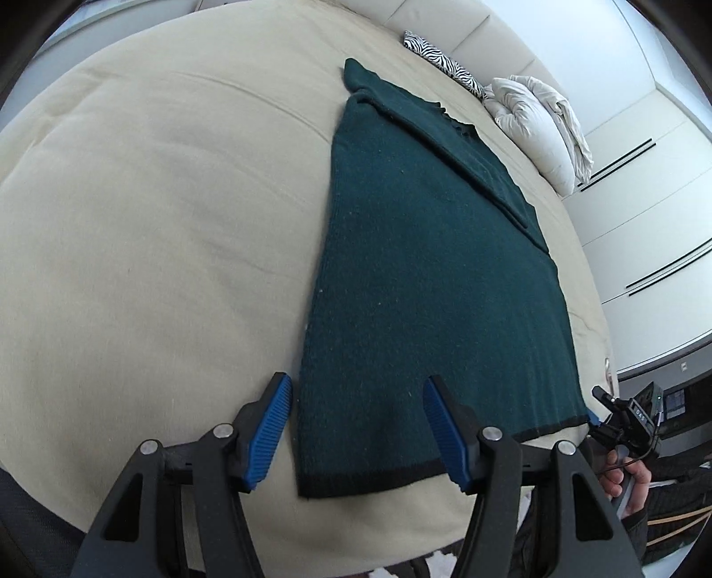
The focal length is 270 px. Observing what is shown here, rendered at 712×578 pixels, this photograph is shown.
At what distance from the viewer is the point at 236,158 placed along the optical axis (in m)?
0.124

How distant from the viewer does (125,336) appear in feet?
0.242

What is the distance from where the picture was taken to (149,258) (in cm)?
8.6

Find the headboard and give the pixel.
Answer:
(445, 26)

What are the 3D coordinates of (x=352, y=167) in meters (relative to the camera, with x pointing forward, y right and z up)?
(0.178, -0.003, 0.099)

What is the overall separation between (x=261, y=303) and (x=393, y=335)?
75 mm

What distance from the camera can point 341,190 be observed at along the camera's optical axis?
164 millimetres

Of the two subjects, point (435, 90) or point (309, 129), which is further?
point (435, 90)

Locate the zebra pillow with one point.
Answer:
[445, 62]

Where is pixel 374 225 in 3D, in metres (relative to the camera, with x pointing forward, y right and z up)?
(0.169, 0.012, 0.051)

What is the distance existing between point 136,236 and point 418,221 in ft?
0.606

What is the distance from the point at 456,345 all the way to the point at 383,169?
0.146 metres

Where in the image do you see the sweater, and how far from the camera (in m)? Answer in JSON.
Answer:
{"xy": [426, 284], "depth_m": 0.180}

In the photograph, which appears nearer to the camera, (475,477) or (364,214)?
(475,477)

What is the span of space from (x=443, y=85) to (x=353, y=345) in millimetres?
1069

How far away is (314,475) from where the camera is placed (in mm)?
100

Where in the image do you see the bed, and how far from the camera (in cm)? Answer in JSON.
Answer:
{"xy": [155, 222], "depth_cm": 9.0}

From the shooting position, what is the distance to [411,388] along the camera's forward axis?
143mm

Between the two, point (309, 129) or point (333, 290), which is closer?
point (333, 290)

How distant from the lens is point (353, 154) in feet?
0.610

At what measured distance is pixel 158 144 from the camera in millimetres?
99
